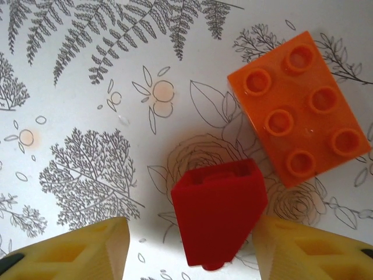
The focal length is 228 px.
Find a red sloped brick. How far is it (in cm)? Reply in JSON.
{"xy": [218, 213], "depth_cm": 7.5}
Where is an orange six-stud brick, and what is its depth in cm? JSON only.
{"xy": [300, 107], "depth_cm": 7.9}
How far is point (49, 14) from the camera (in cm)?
11.5
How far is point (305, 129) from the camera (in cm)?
8.0
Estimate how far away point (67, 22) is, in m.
0.11
